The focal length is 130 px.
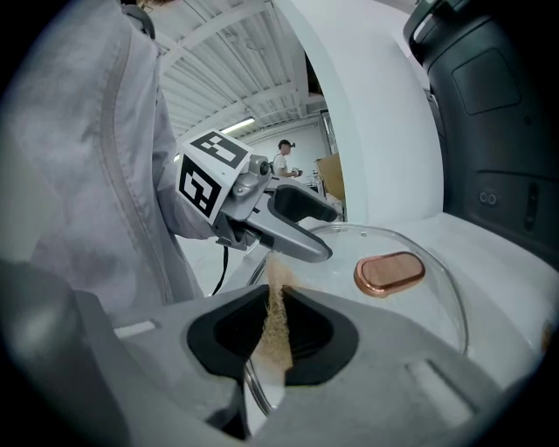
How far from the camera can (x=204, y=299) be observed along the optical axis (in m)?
0.069

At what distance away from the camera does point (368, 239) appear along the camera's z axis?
230 mm

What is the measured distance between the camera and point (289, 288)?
0.333 feet

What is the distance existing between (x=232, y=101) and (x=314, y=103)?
69.59 inches

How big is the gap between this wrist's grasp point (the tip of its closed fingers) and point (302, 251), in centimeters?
4.4

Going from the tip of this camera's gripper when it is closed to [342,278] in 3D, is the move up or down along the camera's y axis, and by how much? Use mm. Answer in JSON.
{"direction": "down", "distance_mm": 52}

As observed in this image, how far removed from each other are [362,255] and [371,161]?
0.203 meters

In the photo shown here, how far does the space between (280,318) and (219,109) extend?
3.451m

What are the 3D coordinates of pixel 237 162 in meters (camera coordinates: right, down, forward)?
(-0.040, -0.057, 0.123)

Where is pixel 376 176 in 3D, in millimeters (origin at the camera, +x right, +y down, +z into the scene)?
(222, -96, 246)

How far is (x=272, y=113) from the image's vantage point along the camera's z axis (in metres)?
2.698

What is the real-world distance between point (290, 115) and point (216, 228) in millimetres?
3900

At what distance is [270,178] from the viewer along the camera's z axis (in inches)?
6.98

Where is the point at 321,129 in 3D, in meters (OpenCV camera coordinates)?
(1.208, -2.446, 3.077)

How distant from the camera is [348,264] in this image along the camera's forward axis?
0.726ft

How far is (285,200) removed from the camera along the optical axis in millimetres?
186

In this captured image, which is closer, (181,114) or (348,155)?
(348,155)

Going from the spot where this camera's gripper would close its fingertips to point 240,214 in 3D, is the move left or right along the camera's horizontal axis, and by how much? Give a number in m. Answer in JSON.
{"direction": "left", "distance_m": 0.029}

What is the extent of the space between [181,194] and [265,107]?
11.309 feet

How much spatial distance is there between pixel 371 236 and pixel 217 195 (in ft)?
0.907

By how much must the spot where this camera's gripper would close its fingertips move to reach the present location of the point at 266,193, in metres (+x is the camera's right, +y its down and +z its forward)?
(-0.006, -0.087, 0.059)

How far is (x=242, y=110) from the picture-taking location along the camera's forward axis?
2.338 m

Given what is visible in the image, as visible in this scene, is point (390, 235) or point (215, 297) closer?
point (215, 297)

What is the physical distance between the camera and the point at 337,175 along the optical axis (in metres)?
1.247

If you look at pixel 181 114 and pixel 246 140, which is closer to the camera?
pixel 181 114

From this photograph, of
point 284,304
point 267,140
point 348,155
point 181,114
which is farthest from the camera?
point 267,140

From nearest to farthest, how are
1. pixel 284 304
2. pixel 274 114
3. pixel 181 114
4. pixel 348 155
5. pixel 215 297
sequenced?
1. pixel 215 297
2. pixel 284 304
3. pixel 348 155
4. pixel 181 114
5. pixel 274 114
